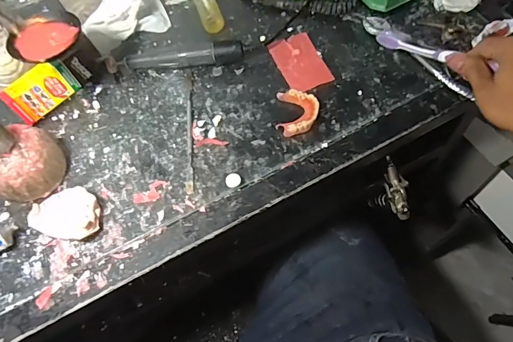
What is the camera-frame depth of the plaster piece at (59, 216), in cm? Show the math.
Edges: (28, 214), (101, 214)
True size across the view ≈ 7.6 cm
Apparent size = 101 − 28 = 73 px
Focal length ≈ 380 px
Distance from the camera = focal length × true size / apparent size = 380 × 7.6 / 73 = 39.6 cm
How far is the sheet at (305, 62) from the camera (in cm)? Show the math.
Edges: (281, 39), (312, 90)
True size across the view ≈ 7.7 cm
Apparent size = √((312 − 281)² + (90 − 39)²) = 60 px
Distance from the camera = focal length × true size / apparent size = 380 × 7.7 / 60 = 48.8 cm
